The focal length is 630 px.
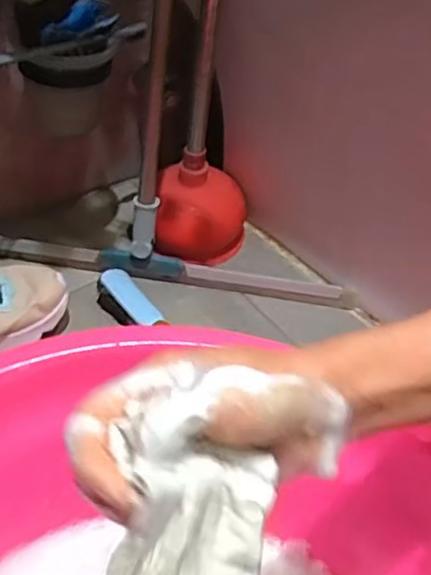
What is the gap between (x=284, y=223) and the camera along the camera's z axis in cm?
78.6

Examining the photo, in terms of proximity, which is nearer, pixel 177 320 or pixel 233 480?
pixel 233 480

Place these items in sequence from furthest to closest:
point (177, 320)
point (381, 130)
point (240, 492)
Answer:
1. point (177, 320)
2. point (381, 130)
3. point (240, 492)

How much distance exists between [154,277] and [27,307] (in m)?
0.16

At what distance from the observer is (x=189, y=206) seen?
0.76 meters

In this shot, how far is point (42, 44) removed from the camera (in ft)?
1.97

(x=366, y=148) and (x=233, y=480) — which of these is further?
(x=366, y=148)

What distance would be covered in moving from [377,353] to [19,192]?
0.59 metres

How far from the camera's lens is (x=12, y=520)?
502 millimetres

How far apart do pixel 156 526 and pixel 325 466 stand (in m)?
0.09

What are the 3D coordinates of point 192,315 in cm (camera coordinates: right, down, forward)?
(-2.5, 2.8, 74.6)

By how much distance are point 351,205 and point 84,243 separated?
1.089 feet

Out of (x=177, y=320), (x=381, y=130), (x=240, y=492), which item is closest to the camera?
(x=240, y=492)

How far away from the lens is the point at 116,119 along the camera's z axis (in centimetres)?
85.2

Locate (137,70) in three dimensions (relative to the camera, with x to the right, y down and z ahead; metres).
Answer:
(-0.100, -0.280, 0.788)

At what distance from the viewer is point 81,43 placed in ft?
2.02

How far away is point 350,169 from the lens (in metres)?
0.69

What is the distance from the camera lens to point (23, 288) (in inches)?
26.50

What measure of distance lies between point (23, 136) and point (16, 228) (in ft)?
0.38

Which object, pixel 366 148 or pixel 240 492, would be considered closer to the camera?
pixel 240 492

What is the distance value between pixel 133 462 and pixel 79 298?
1.590ft

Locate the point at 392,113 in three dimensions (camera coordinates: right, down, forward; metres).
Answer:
(0.178, -0.176, 0.613)

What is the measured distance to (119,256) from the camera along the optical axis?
74.8cm
